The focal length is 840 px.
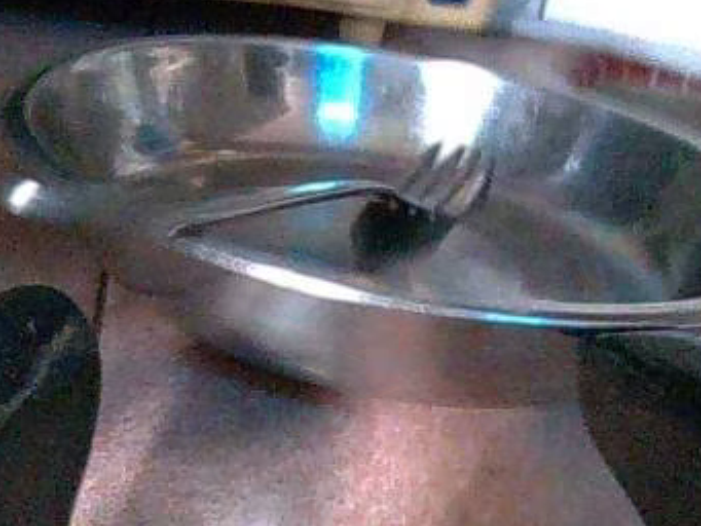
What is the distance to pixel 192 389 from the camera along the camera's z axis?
14.3cm

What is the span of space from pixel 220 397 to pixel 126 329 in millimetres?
25

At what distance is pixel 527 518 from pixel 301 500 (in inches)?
1.51

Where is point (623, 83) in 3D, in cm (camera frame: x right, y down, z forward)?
(13.4, -8.8, 42.0)

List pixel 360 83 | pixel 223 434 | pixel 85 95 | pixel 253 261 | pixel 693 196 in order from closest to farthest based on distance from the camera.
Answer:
pixel 253 261, pixel 223 434, pixel 85 95, pixel 693 196, pixel 360 83

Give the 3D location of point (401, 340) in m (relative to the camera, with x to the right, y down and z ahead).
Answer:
(0.007, 0.011, 0.115)

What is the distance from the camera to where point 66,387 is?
85mm

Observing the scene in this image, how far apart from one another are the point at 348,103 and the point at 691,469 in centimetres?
17.1

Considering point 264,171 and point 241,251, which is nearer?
point 241,251

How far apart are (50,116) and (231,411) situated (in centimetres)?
7.4

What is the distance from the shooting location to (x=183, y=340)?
0.154 metres

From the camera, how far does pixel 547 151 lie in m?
0.236

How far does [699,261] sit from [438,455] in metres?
0.087

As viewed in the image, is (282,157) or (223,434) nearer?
(223,434)

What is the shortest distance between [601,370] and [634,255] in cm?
11.5

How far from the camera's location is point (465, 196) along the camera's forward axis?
22.3cm

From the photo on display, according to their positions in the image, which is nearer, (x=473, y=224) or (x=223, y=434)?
(x=223, y=434)

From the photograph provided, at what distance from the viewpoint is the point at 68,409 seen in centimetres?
8.6

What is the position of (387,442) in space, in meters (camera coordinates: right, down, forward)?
(0.006, 0.032, 0.144)

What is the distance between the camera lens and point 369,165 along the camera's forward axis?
23.3 centimetres

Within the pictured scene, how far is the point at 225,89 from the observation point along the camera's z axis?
0.221 meters

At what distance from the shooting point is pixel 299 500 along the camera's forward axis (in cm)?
12.8

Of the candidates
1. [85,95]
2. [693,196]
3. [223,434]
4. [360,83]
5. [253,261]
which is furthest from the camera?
[360,83]
